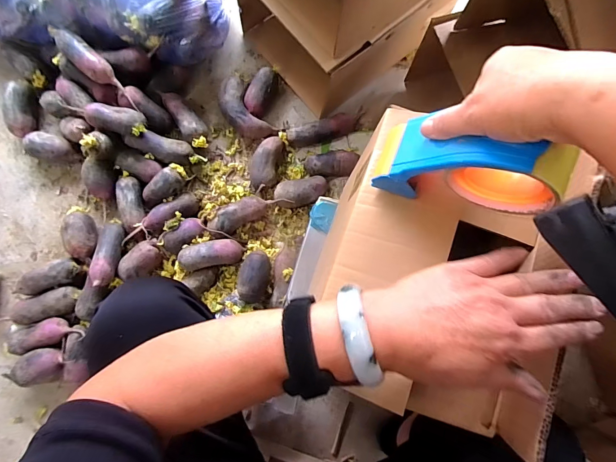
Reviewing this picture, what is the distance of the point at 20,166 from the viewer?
818 millimetres

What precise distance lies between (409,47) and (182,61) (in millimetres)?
558

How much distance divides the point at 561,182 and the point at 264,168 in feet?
1.948

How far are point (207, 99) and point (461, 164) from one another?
2.475 feet

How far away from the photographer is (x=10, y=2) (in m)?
0.707

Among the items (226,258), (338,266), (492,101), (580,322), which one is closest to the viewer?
(492,101)

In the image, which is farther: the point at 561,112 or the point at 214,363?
the point at 214,363

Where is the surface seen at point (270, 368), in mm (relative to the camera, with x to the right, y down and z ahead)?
(-25, 93, 234)

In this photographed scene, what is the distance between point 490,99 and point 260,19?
814mm

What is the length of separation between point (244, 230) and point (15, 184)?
57.8 centimetres

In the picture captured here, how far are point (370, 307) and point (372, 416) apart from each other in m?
0.584

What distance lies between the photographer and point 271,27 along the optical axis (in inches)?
34.37

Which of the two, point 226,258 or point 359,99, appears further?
point 359,99

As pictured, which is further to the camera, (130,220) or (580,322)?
(130,220)

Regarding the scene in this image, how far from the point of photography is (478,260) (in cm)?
27.0

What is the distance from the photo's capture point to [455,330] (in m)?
0.234

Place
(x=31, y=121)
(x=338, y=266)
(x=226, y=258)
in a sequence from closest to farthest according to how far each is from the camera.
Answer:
(x=338, y=266), (x=226, y=258), (x=31, y=121)

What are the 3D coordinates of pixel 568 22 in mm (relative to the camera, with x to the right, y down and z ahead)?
(331, -266, 441)

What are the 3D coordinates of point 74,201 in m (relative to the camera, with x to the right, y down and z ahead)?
(-0.551, -0.069, 0.810)

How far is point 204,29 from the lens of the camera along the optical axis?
736 mm

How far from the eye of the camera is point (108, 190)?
0.774 meters

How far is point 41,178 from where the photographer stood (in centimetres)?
82.3

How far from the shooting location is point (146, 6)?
2.236 ft
